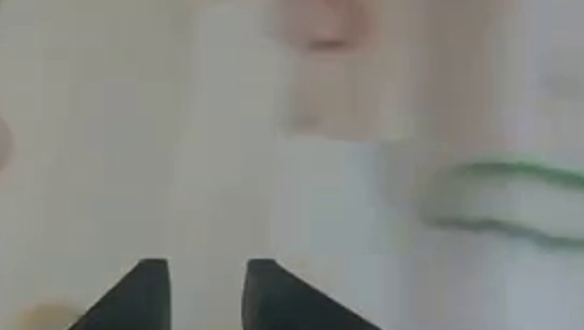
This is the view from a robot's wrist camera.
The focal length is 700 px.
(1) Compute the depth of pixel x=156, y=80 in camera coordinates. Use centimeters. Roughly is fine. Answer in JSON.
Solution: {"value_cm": 30}
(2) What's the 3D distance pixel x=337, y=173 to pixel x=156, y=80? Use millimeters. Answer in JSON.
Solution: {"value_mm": 86}
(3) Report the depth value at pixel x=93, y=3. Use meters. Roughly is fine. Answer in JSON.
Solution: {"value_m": 0.31}
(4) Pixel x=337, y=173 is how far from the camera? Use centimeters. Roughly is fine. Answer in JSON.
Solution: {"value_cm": 29}
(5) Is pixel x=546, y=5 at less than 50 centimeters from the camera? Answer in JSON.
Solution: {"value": true}
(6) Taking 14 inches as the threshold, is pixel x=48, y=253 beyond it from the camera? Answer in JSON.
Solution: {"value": false}
